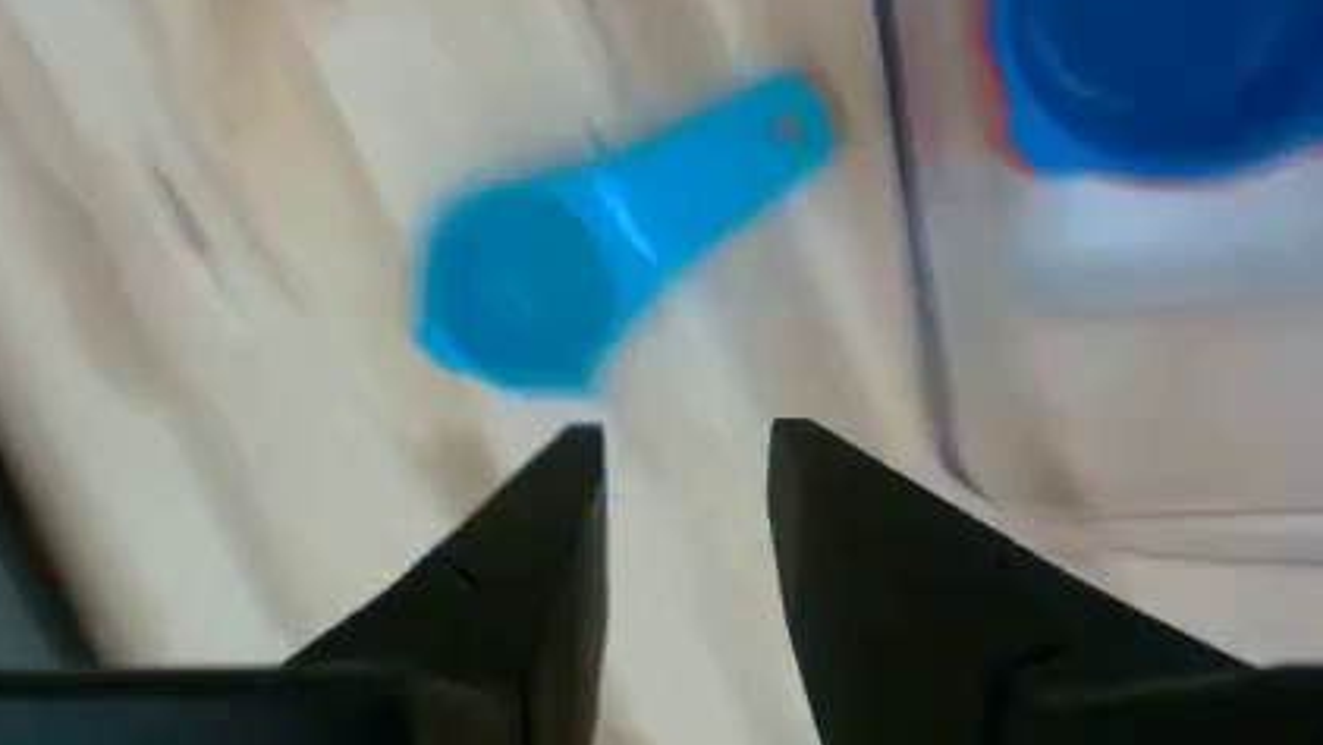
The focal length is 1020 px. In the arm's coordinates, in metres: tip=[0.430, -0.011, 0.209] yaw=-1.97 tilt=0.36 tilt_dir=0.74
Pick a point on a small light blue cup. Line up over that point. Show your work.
Small light blue cup: pixel (582, 256)
Spot straight below the gripper: (857, 219)
Offset right in the image ≈ -0.078 m
Offset up in the image ≈ -0.010 m
Image right, in the arm's axes = (cos(yaw), sin(yaw)) = (cos(-1.97), sin(-1.97)) = (-0.389, -0.921)
Image up, in the arm's axes = (-sin(yaw), cos(yaw)) = (0.921, -0.389)
Move = offset right * image right + offset up * image up = -0.078 * (-0.389, -0.921) + (-0.010) * (0.921, -0.389) = (0.021, 0.076) m
Goal = tip + move = (0.430, -0.011) + (0.021, 0.076) = (0.451, 0.065) m
Length of the move = sqrt(0.021^2 + 0.076^2) = 0.079 m
Already lined up (within 0.02 m)? 0.079 >= 0.02, so no
